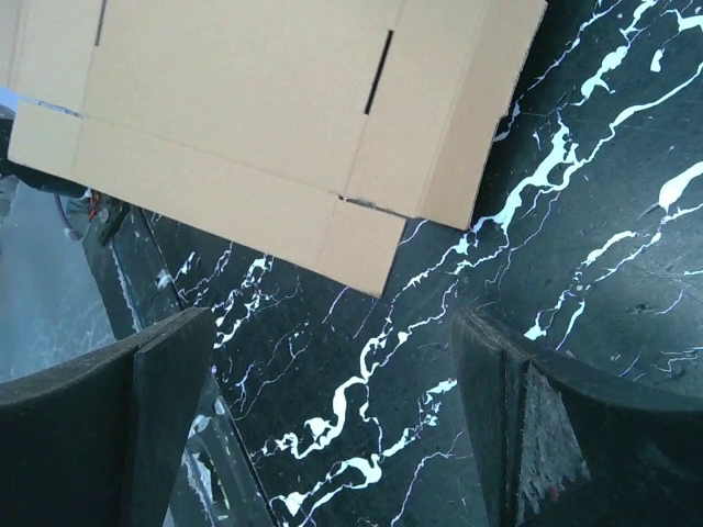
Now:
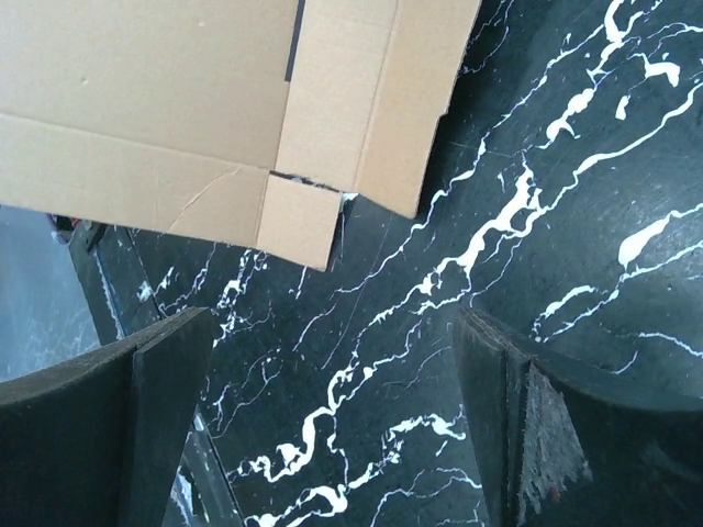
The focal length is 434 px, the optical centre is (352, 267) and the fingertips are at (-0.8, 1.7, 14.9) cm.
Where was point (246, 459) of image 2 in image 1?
[271, 438]
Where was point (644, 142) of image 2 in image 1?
[680, 90]
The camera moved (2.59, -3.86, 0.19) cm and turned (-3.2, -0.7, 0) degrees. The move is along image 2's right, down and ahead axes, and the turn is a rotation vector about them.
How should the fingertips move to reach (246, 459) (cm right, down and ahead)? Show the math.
Match in image 1: (271, 438)
Lens distortion: small
Without the rotation = (271, 438) rotated by (3.2, 0.7, 0) degrees = (278, 410)
Shift in y = 410 - 459 = -49 px
Pixels from centre = 410 - 267 = 143 px
Depth = (focal length × move down - pixels from centre × move ahead) / shift = (434 × (-3.86) - 143 × 0.19) / (-49) = (-1675.24 - 27.17) / (-49) = -1702.41 / (-49) = 34.7 cm
Right of the camera ≈ -8.6 cm
Down from the camera ≈ 15.5 cm
Offset = (right, down, depth) - fingertips = (-8.6, 15.5, 34.7) - (-0.8, 1.7, 14.9) = (-7.8, 13.8, 19.8) cm
Between the fingers? no
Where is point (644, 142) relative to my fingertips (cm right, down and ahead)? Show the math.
Match in image 1: (680, 90)
Lens distortion: small
Without the rotation = (680, 90) rotated by (3.2, 0.7, 0) degrees = (697, 59)
Shift in y = 59 - 142 = -83 px
Pixels from centre = 59 - 267 = -208 px
Depth = (focal length × move down - pixels from centre × move ahead) / shift = (434 × (-3.86) - (-208) × 0.19) / (-83) = (-1675.24 - (-39.52)) / (-83) = -1635.72 / (-83) = 19.7 cm
Right of the camera ≈ 13.4 cm
Down from the camera ≈ -5.8 cm
Offset = (right, down, depth) - fingertips = (13.4, -5.8, 19.7) - (-0.8, 1.7, 14.9) = (14.2, -7.5, 4.8) cm
Between the fingers? no
